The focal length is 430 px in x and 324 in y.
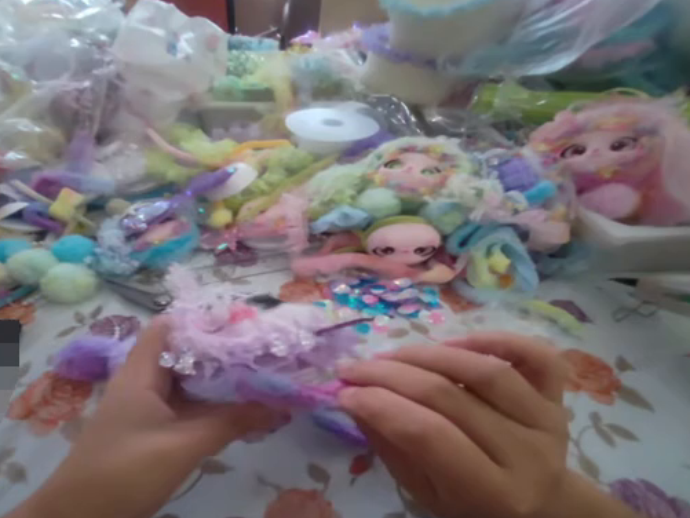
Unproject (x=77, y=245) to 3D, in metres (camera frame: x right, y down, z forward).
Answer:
(-0.210, -0.015, 0.315)

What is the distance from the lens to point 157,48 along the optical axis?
45.3 centimetres

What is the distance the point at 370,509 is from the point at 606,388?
19.9cm

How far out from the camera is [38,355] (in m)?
0.256

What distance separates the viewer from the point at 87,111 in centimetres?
44.8

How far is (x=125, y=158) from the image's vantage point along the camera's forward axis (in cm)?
42.5

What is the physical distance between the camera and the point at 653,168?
37.3cm

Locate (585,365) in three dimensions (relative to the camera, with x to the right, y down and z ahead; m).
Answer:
(0.168, 0.102, 0.329)

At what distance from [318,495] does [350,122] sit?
42.3 cm

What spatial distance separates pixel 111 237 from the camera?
31.8 cm

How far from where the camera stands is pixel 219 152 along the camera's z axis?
16.38 inches

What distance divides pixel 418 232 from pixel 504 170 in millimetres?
104

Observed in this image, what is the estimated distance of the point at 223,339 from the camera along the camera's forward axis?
161 millimetres

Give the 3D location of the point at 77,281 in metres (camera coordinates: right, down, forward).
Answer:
(-0.199, 0.021, 0.294)

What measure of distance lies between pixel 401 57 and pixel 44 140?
0.398 m

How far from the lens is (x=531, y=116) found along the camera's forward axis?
19.02 inches
